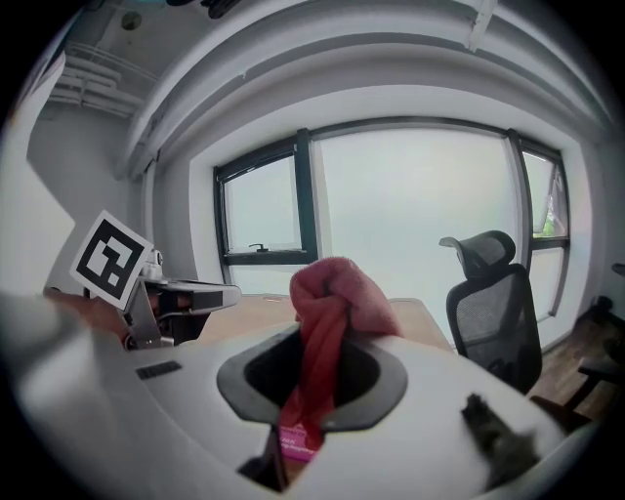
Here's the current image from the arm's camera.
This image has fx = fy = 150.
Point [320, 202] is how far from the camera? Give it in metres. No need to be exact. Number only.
1.00
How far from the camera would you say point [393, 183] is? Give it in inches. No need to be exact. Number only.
33
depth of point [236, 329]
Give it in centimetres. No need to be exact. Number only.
46
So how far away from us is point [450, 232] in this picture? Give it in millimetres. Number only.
743
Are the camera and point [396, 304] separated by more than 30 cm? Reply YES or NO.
YES
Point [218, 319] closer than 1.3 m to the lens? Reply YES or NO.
YES
